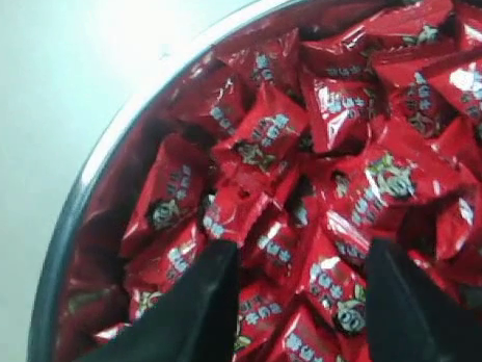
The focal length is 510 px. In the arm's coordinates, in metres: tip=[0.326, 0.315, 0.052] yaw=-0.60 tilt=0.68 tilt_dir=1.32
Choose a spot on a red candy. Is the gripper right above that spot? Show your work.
Red candy: pixel (333, 290)
Where the gripper would land: (340, 277)
Gap right in the picture ~ -0.002 m
Gap up in the picture ~ -0.004 m
Picture right, in the arm's axes = (cos(yaw), sin(yaw)) = (cos(-0.60), sin(-0.60)) = (0.825, -0.565)
Picture up, in the arm's axes = (-sin(yaw), cos(yaw)) = (0.565, 0.825)
Move = gap right * picture right + gap up * picture up = -0.002 * (0.825, -0.565) + (-0.004) * (0.565, 0.825) = (-0.004, -0.002) m
Target = tip + move = (0.326, 0.315) + (-0.004, -0.002) = (0.322, 0.313) m
Distance to move = sqrt((-0.004)**2 + (-0.002)**2) = 0.004 m
Lined up (within 0.02 m)? 0.004 < 0.02, so yes
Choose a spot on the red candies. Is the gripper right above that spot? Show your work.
Red candies: pixel (391, 176)
Where the gripper would land: (340, 277)
Gap right in the picture ~ 0.017 m
Gap up in the picture ~ 0.031 m
Picture right, in the arm's axes = (cos(yaw), sin(yaw)) = (cos(-0.60), sin(-0.60)) = (0.825, -0.565)
Picture up, in the arm's axes = (-sin(yaw), cos(yaw)) = (0.565, 0.825)
Move = gap right * picture right + gap up * picture up = 0.017 * (0.825, -0.565) + 0.031 * (0.565, 0.825) = (0.032, 0.016) m
Target = tip + move = (0.326, 0.315) + (0.032, 0.016) = (0.358, 0.331) m
Distance to move = sqrt(0.032**2 + 0.016**2) = 0.036 m
Lined up (within 0.02 m)? 0.036 >= 0.02, so no
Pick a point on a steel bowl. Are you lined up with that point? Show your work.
Steel bowl: pixel (101, 155)
Where the gripper would land: (340, 277)
Gap right in the picture ~ -0.085 m
Gap up in the picture ~ 0.041 m
Picture right, in the arm's axes = (cos(yaw), sin(yaw)) = (cos(-0.60), sin(-0.60)) = (0.825, -0.565)
Picture up, in the arm's axes = (-sin(yaw), cos(yaw)) = (0.565, 0.825)
Move = gap right * picture right + gap up * picture up = -0.085 * (0.825, -0.565) + 0.041 * (0.565, 0.825) = (-0.047, 0.082) m
Target = tip + move = (0.326, 0.315) + (-0.047, 0.082) = (0.279, 0.397) m
Distance to move = sqrt((-0.047)**2 + 0.082**2) = 0.095 m
Lined up (within 0.02 m)? 0.095 >= 0.02, so no
